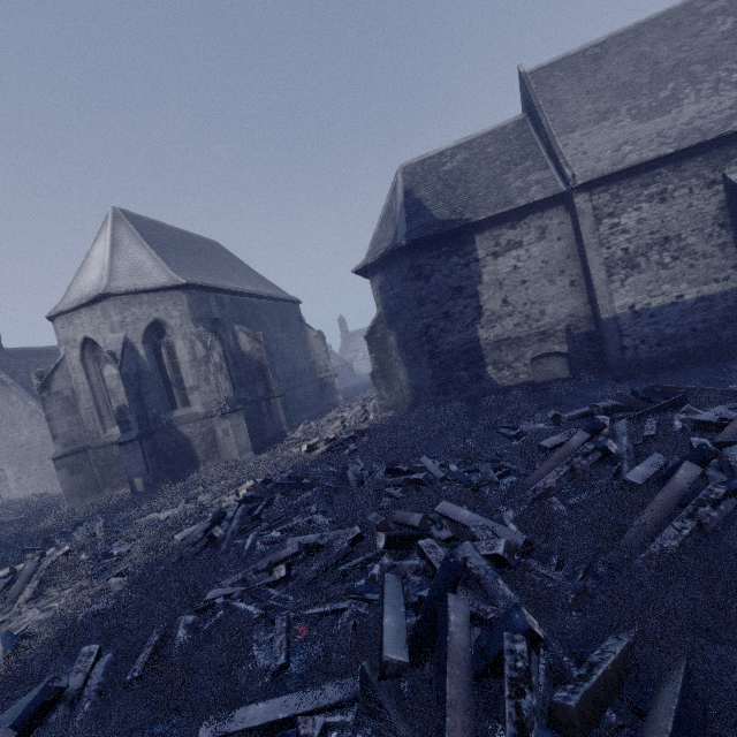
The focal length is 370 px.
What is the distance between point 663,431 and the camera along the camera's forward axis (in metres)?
6.94

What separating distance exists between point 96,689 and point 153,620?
1108 mm

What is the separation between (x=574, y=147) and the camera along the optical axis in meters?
13.4

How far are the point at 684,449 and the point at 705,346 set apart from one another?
360 inches

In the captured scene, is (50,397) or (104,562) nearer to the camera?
(104,562)

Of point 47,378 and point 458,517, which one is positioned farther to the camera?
point 47,378

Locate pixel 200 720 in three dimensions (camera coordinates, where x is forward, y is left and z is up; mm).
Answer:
(3377, 1535, -3224)

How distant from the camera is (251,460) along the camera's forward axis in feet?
43.9

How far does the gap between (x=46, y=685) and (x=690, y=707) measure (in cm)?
555

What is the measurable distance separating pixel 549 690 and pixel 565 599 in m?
1.09

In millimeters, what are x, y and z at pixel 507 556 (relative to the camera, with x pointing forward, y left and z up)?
(4082, -1537, -2086)

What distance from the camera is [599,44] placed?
15031mm

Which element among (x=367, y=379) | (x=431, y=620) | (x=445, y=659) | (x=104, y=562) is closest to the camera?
(x=445, y=659)

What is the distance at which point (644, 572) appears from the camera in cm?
350

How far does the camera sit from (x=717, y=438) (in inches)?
227

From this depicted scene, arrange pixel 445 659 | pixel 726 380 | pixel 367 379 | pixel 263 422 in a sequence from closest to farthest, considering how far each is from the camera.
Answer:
pixel 445 659
pixel 726 380
pixel 263 422
pixel 367 379

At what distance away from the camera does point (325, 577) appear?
501 cm

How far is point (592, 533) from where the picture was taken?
4.35 m

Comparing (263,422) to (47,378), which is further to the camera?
(263,422)

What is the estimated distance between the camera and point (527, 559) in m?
4.07

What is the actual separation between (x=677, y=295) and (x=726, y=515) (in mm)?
11155

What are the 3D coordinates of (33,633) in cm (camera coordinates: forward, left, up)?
(552, 501, -397)

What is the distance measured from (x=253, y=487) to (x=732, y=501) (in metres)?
9.18
